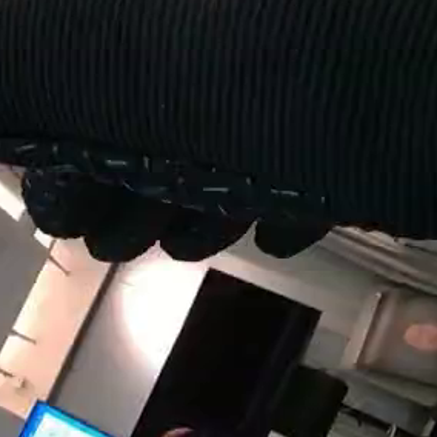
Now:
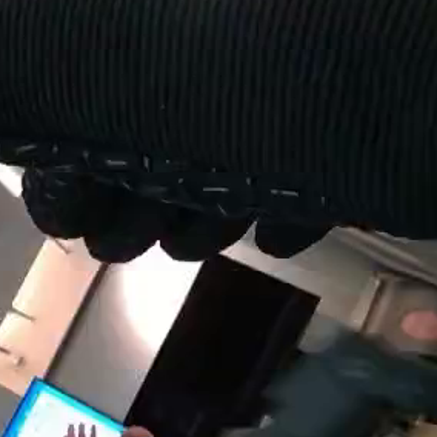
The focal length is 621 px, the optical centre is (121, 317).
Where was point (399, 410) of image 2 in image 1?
moved
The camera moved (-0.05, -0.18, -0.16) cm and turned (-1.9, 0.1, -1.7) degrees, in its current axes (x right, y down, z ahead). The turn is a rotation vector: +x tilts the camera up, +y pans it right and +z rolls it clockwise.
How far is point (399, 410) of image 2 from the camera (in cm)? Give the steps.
In image 1: it moved, so can't triangulate
Depth ≈ 18.3 cm
